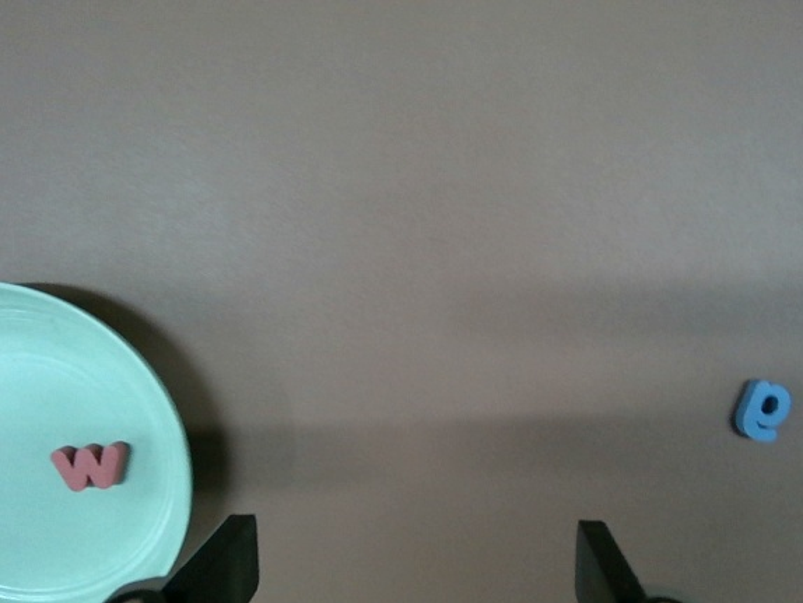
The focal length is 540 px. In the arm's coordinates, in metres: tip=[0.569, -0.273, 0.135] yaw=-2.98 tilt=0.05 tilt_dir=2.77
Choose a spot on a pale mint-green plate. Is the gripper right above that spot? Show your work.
Pale mint-green plate: at (76, 385)
Spot straight below the gripper: (423, 424)
Error right in the image ≈ -0.186 m
Error up in the image ≈ 0.029 m
Image right, in the arm's axes = (cos(yaw), sin(yaw)) = (cos(-2.98), sin(-2.98)) = (-0.987, -0.161)
Image up, in the arm's axes = (-sin(yaw), cos(yaw)) = (0.161, -0.987)
Move = error right · image right + error up · image up = -0.186 · (-0.987, -0.161) + 0.029 · (0.161, -0.987) = (0.188, 0.001) m
Goal = tip + move = (0.569, -0.273) + (0.188, 0.001) = (0.757, -0.272) m
Distance to move = √(0.188² + 0.001²) = 0.188 m
Lined up (within 0.02 m)? 0.188 ≥ 0.02, so no
